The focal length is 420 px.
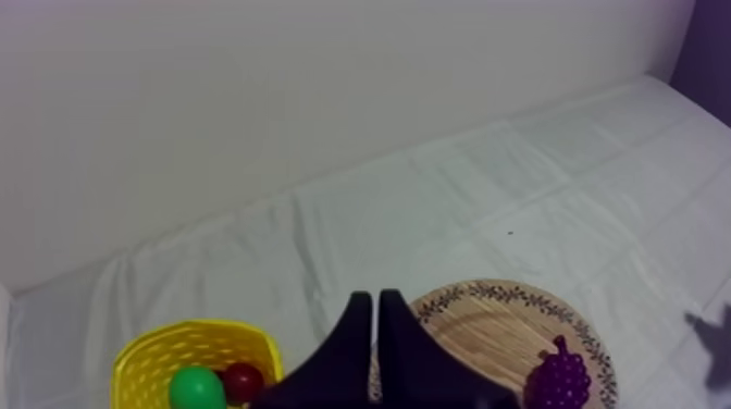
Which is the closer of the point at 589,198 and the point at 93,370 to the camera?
the point at 93,370

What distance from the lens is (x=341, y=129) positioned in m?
0.65

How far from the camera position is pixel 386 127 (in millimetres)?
676

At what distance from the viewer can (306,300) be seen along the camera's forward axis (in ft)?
1.91

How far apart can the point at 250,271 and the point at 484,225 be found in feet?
1.22

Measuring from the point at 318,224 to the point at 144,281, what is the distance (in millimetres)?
311

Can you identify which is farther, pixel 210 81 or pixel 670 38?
pixel 670 38

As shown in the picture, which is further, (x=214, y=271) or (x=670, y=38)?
(x=670, y=38)

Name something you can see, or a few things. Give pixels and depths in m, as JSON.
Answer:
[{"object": "pale wall", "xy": [326, 98], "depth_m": 0.602}, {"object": "small red fruit", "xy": [240, 381], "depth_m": 0.417}]

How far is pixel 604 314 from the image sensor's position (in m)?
0.50

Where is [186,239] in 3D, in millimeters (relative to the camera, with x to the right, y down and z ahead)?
(-296, 53, 653)

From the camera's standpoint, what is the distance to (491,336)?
47.2cm

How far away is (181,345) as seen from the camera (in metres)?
0.42

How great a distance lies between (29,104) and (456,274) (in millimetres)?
636

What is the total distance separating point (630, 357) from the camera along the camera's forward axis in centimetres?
44.3

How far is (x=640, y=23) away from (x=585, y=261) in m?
0.64

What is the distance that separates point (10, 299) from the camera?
53.8 cm

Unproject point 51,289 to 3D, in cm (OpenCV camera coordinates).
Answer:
(-55.6, 14.5, 58.3)
